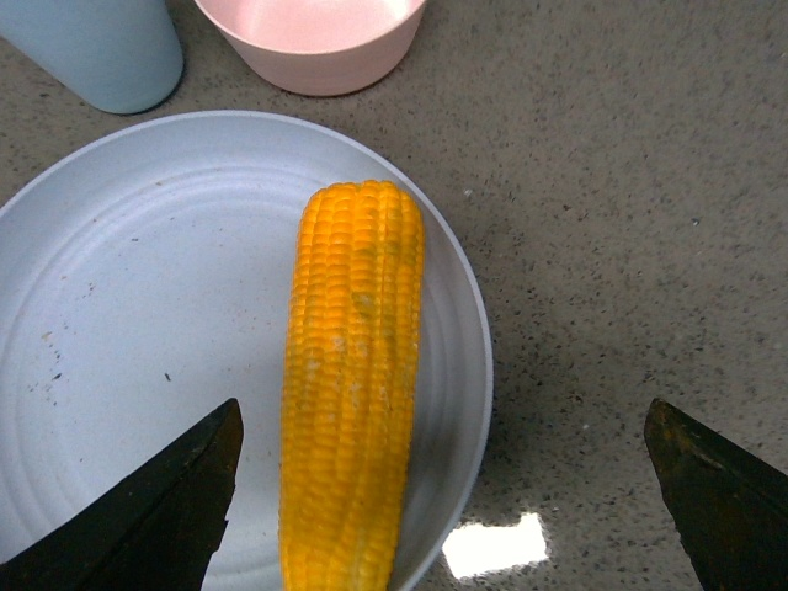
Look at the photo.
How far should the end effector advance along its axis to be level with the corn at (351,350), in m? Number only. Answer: 0.061
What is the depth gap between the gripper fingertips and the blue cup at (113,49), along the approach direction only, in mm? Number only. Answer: 161
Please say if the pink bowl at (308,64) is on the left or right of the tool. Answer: left
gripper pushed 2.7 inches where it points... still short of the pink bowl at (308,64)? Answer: Yes.
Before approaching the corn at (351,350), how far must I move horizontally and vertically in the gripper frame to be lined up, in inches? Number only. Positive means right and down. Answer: (-0.9, 1.1)
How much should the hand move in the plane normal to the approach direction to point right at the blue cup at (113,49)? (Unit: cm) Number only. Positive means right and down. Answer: (-13.1, -5.9)
